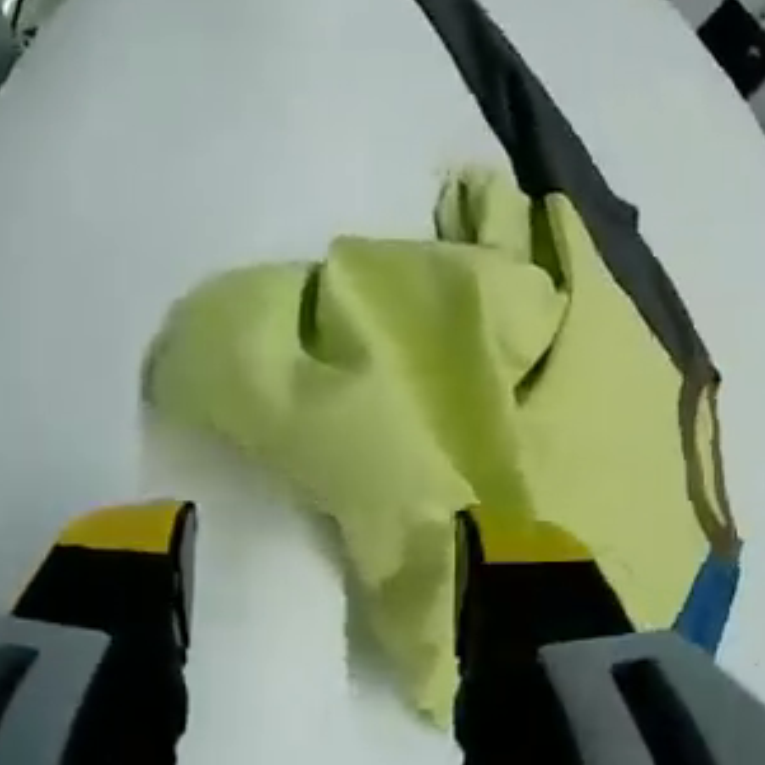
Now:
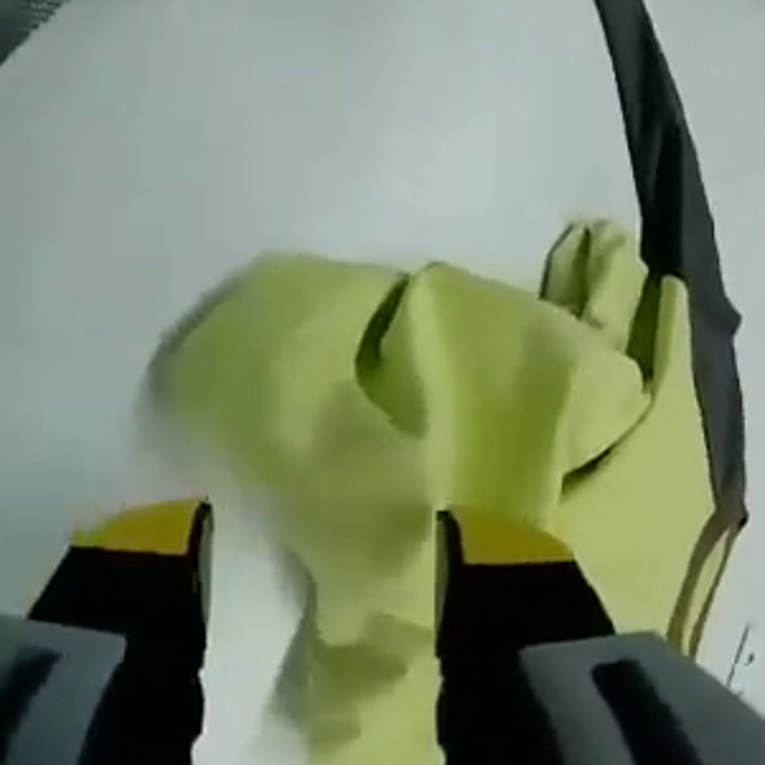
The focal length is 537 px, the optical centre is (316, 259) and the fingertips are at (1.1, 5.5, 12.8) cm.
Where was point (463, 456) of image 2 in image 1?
[416, 386]
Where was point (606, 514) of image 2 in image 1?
[573, 407]
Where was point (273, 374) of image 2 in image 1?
[239, 369]
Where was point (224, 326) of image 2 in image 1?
[188, 342]
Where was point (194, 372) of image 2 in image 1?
[175, 385]
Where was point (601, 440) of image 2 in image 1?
[536, 343]
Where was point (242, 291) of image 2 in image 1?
[192, 312]
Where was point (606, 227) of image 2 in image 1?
[474, 170]
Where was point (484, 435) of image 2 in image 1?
[427, 364]
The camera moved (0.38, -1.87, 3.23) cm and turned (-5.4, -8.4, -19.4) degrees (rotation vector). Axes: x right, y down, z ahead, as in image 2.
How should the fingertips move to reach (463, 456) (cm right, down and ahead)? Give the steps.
Match in image 1: (416, 386)
Lens distortion: too large to triangulate
Estimated depth ≈ 15.4 cm
Right of the camera ≈ 4.6 cm
Down from the camera ≈ 6.1 cm
From the fingertips = (right, down, depth) − fingertips = (4.6, 6.1, 15.4) − (1.1, 5.5, 12.8) = (3.5, 0.6, 2.6) cm
Between the fingers? no
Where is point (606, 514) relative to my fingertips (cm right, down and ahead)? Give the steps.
Match in image 1: (573, 407)
Lens distortion: too large to triangulate
Estimated depth ≈ 19.2 cm
Right of the camera ≈ 12.7 cm
Down from the camera ≈ 11.2 cm
From the fingertips = (right, down, depth) − fingertips = (12.7, 11.2, 19.2) − (1.1, 5.5, 12.8) = (11.6, 5.7, 6.4) cm
Between the fingers? no
